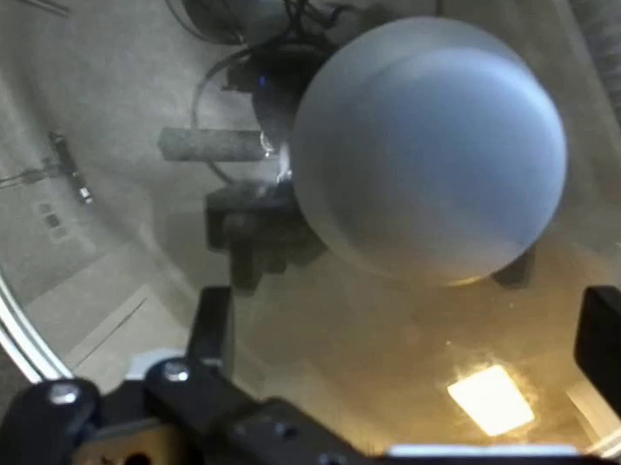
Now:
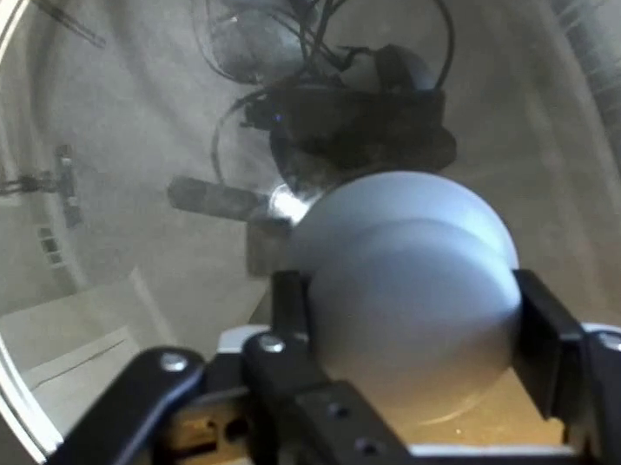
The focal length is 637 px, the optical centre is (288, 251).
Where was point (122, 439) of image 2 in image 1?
on the gripper
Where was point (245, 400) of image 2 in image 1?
on the gripper
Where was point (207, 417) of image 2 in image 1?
on the gripper
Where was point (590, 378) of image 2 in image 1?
on the gripper
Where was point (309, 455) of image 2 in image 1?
on the gripper
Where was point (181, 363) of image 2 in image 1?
on the gripper
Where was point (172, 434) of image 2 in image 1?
on the gripper
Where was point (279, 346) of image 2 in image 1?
on the gripper
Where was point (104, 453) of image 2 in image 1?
on the gripper
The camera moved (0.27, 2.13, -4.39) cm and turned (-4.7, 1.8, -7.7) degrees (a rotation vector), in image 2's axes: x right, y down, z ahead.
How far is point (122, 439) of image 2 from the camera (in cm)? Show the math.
In image 1: it moves with the camera, so can't triangulate
Depth by eye: about 9.7 cm
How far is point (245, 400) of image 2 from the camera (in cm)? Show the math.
In image 1: it moves with the camera, so can't triangulate
Depth by eye: about 11.7 cm
